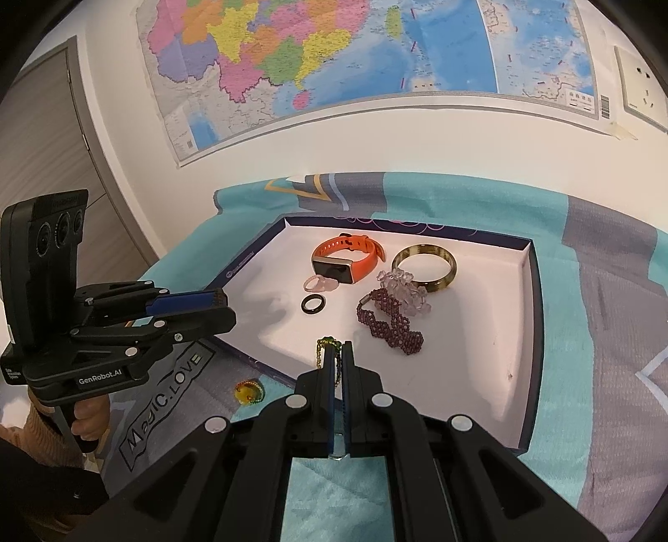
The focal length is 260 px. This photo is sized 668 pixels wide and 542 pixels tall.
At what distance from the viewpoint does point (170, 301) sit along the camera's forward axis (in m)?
0.150

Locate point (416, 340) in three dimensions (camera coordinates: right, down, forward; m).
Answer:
(0.058, 0.037, 0.173)

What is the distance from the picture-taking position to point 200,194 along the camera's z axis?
633 millimetres

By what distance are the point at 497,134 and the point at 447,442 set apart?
318 mm

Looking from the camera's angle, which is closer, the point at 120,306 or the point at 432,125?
the point at 120,306

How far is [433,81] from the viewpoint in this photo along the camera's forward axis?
211mm

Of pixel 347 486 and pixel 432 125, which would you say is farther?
pixel 432 125

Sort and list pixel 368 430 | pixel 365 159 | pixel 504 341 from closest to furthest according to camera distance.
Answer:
pixel 368 430 < pixel 504 341 < pixel 365 159

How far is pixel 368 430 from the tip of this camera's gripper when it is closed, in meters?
0.061

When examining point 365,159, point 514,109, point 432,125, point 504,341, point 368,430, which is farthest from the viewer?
point 365,159

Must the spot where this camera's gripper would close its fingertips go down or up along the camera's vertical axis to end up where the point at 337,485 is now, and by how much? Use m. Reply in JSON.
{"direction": "down", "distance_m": 0.081}

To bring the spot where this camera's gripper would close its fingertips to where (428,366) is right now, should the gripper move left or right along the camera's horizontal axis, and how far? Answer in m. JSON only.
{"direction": "right", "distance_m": 0.063}

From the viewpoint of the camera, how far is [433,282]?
8.06 inches

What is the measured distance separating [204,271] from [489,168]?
41.5 cm

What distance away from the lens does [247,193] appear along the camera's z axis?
19.12 inches

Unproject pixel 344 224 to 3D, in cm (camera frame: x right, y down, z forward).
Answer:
(1.1, -7.4, 28.7)

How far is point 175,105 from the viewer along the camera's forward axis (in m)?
0.426

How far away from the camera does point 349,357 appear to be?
106 mm

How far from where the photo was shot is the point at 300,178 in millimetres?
407

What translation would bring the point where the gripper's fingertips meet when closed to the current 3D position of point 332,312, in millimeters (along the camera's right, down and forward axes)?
(-3, -15, 92)

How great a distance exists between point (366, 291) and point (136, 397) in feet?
0.883

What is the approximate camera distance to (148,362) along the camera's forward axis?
0.331 ft

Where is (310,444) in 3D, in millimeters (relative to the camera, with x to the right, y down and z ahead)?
(-7, 47, 66)

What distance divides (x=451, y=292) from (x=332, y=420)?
0.167m

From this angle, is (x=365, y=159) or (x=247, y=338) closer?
(x=247, y=338)

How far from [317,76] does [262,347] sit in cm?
36.0

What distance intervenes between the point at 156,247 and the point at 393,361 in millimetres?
1461
